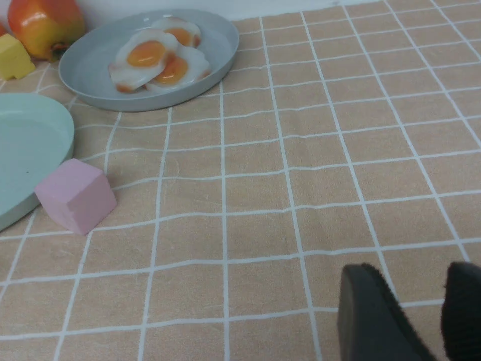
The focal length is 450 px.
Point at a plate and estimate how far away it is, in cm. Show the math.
Position in the image: (85, 60)
Endpoints: (60, 77), (238, 44)
Size in the image = √((238 - 60)² + (77 - 44)²) = 181 px
Real size ≈ 18.2 cm
Depth = focal length × real size / size in the image = 450 × 18.2 / 181 = 45.2 cm
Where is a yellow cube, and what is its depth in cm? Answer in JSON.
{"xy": [5, 53], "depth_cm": 47.6}
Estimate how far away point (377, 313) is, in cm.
9.2
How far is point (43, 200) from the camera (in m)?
0.32
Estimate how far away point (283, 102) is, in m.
0.40
